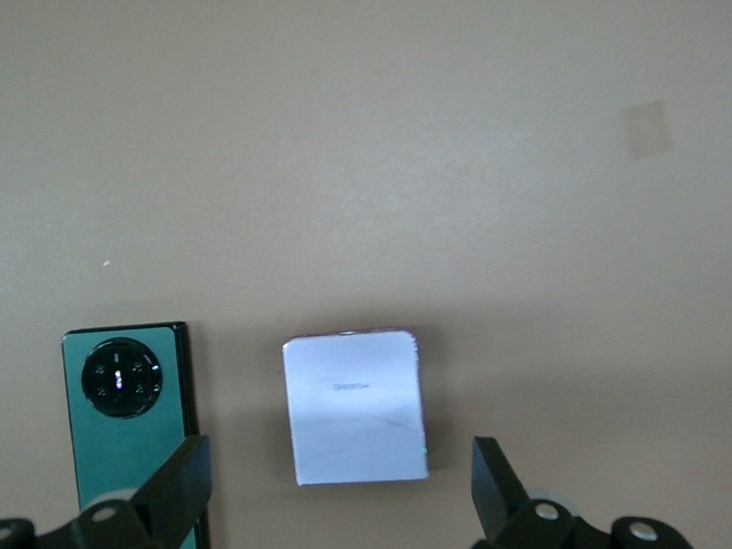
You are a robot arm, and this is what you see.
(1) If this photo were mirrored left-to-right, would the lilac phone at column 356, row 407 then appear to the right of the dark green slab phone at column 126, row 418?
[1] yes
[2] no
Solution: [2] no
(2) If a person described the lilac phone at column 356, row 407 as being to the left of the dark green slab phone at column 126, row 418 here, did they get it right?
[1] no
[2] yes
Solution: [1] no
